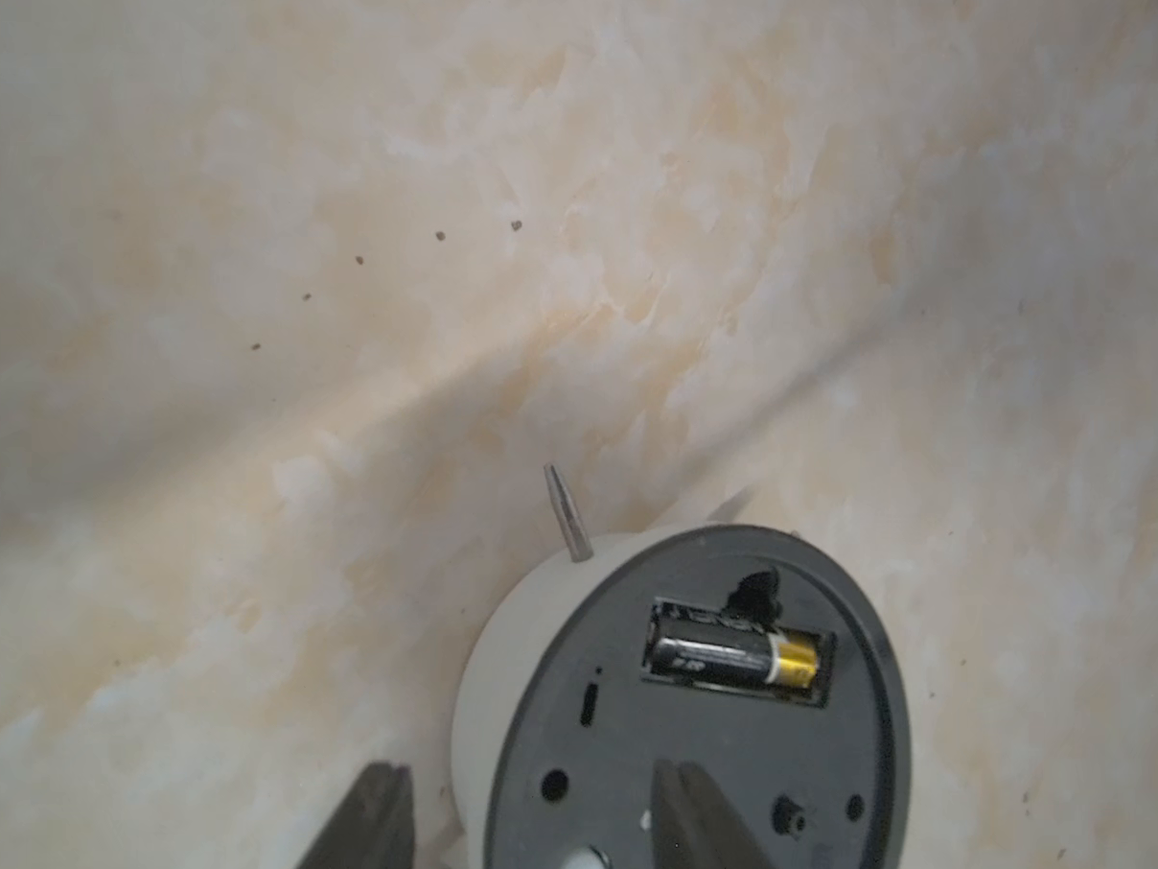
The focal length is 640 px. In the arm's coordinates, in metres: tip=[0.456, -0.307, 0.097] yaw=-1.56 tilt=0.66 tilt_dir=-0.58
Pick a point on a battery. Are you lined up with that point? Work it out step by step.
Battery: at (718, 648)
Spot straight below the gripper: (392, 639)
Error right in the image ≈ 0.060 m
Error up in the image ≈ 0.003 m
Image right, in the arm's axes = (cos(yaw), sin(yaw)) = (cos(-1.56), sin(-1.56)) = (0.011, -1.000)
Image up, in the arm's axes = (-sin(yaw), cos(yaw)) = (1.000, 0.011)
Move = error right * image right + error up * image up = 0.060 * (0.011, -1.000) + 0.003 * (1.000, 0.011) = (0.004, -0.060) m
Target = tip + move = (0.456, -0.307) + (0.004, -0.060) = (0.460, -0.367) m
Distance to move = sqrt(0.004^2 + (-0.060)^2) = 0.060 m
Lined up (within 0.02 m)? 0.060 >= 0.02, so no
